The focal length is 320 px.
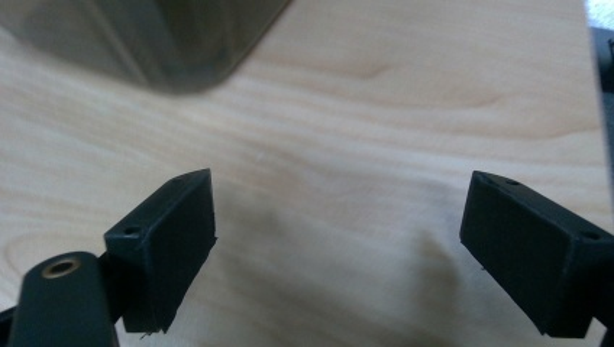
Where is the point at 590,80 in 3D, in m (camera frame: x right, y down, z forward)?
(0.130, -0.043, 0.144)

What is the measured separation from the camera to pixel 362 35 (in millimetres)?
159

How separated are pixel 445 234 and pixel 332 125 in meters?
0.060

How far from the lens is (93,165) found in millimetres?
122

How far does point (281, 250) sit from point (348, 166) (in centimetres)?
4.1

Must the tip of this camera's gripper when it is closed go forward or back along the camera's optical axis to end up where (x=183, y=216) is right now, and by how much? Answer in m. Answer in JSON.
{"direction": "back", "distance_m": 0.040}

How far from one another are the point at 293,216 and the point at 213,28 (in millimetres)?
78

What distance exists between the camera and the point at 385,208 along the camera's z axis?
0.372ft

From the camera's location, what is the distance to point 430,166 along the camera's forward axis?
0.399 ft

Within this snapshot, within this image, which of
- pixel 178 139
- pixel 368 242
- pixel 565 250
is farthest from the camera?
pixel 178 139

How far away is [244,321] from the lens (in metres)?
0.096

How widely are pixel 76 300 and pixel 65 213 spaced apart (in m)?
0.082

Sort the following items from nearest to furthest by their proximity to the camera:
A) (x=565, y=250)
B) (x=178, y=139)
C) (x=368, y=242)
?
(x=565, y=250) → (x=368, y=242) → (x=178, y=139)

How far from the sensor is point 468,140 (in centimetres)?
12.8

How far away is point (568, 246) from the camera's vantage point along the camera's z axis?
2.32 inches

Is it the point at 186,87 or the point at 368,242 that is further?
the point at 186,87

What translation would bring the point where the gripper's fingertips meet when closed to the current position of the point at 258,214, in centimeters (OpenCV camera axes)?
(-2.6, 0.8, 0.0)

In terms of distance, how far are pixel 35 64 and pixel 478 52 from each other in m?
0.214

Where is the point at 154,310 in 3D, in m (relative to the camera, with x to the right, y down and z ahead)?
(-0.030, 0.027, 0.062)

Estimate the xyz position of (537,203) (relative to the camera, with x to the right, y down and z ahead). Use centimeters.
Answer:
(5.1, 0.7, 6.9)

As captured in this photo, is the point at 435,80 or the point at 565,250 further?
the point at 435,80

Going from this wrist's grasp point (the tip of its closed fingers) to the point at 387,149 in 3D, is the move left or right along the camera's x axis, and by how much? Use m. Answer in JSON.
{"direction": "right", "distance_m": 0.023}

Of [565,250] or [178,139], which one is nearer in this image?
[565,250]

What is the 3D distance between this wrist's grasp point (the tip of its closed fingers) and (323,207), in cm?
0.7

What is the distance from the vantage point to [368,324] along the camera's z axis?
0.095m

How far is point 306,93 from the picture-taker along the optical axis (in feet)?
0.459

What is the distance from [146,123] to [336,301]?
0.341 ft
